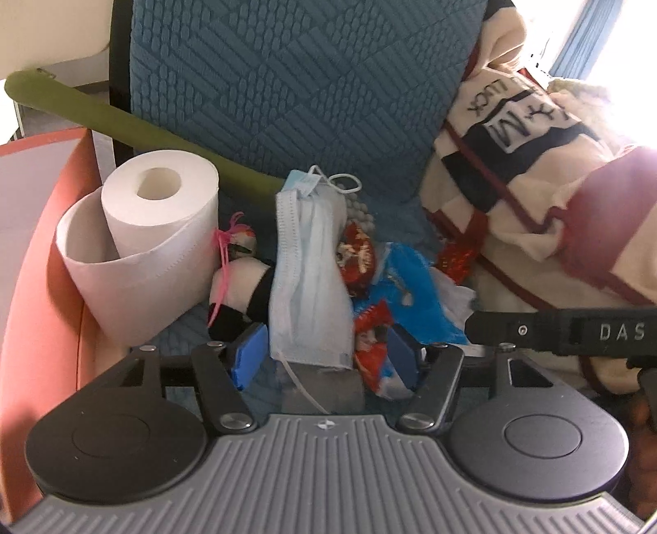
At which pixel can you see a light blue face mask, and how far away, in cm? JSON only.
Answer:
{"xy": [308, 271], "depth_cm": 22.2}

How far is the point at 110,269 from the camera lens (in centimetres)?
14.6

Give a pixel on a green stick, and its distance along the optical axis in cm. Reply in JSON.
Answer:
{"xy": [123, 123], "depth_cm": 20.7}

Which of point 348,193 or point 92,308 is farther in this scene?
point 348,193

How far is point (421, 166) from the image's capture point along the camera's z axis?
1.258ft

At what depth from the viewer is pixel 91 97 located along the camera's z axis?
186 mm

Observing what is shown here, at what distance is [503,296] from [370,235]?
0.560ft

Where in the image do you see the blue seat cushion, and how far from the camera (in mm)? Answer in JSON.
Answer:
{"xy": [296, 82], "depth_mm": 263}

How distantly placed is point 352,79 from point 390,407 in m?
0.311

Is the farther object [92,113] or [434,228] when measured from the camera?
[434,228]

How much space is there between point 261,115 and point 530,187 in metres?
0.278

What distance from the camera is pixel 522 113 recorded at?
26.6 centimetres

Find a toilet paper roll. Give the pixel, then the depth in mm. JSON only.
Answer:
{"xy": [144, 238], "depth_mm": 168}

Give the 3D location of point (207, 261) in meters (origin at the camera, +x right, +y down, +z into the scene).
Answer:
(-0.095, 0.003, 0.232)

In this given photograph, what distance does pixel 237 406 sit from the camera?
65 millimetres

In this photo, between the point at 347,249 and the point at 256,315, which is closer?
the point at 256,315

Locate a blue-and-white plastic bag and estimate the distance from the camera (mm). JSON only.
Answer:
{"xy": [407, 288], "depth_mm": 267}

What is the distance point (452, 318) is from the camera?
10.76 inches

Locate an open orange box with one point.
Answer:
[37, 255]

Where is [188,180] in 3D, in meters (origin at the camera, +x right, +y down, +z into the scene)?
(-0.100, -0.054, 0.200)

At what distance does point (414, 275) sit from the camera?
0.268 metres

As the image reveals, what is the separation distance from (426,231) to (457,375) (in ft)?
1.074

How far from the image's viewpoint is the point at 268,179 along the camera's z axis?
10.91 inches
